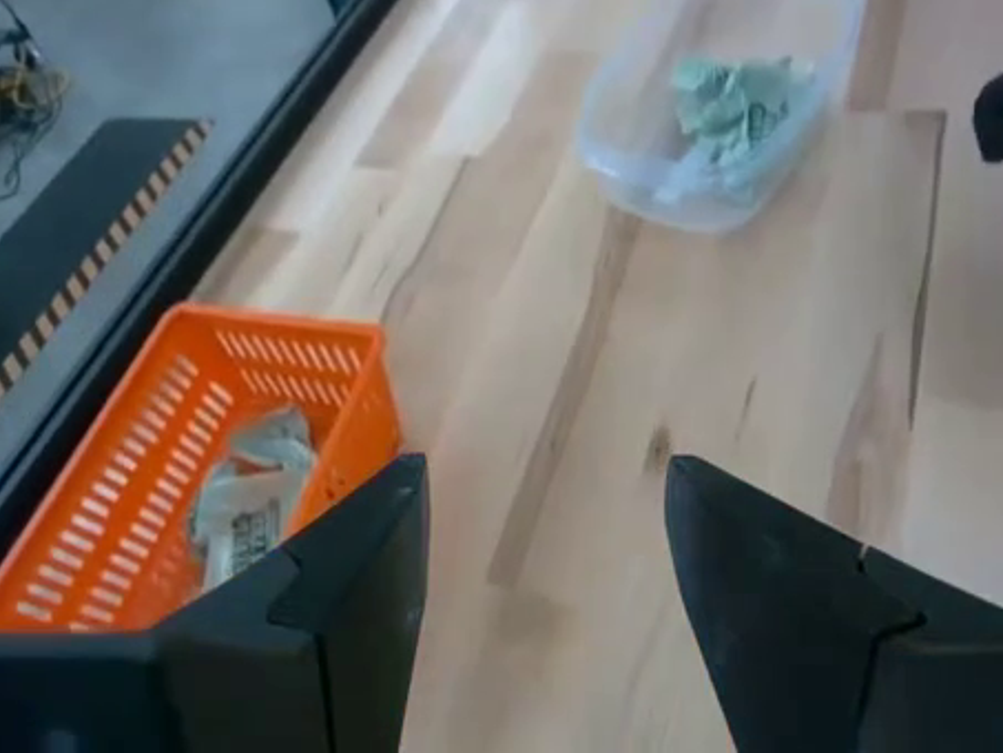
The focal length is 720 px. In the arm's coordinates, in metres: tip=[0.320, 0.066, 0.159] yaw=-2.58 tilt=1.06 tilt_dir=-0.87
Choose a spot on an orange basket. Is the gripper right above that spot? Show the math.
Orange basket: pixel (96, 574)
Where the gripper would land: (634, 727)
Offset right in the picture ≈ -0.203 m
Offset up in the picture ≈ 0.060 m
Picture right, in the arm's axes = (cos(yaw), sin(yaw)) = (cos(-2.58), sin(-2.58)) = (-0.846, -0.533)
Picture up, in the arm's axes = (-sin(yaw), cos(yaw)) = (0.533, -0.846)
Move = offset right × picture right + offset up × picture up = -0.203 × (-0.846, -0.533) + 0.060 × (0.533, -0.846) = (0.204, 0.057) m
Goal = tip + move = (0.320, 0.066) + (0.204, 0.057) = (0.524, 0.123) m
Distance to move = √(0.204² + 0.057²) = 0.212 m
Lined up (within 0.02 m)? 0.212 ≥ 0.02, so no
